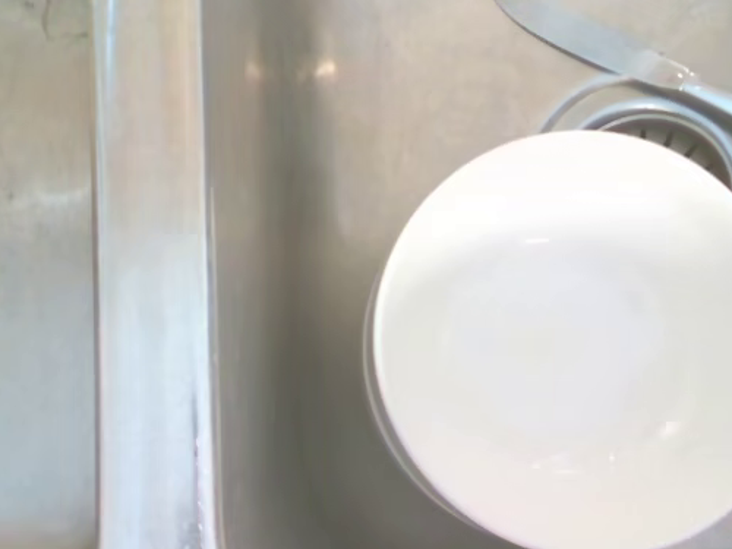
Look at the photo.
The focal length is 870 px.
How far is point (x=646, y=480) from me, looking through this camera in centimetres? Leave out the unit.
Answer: 32.0
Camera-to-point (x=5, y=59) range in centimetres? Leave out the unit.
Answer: 42.9
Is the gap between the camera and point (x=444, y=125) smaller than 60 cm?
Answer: Yes.
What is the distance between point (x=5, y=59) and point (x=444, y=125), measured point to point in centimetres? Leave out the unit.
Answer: 21.4
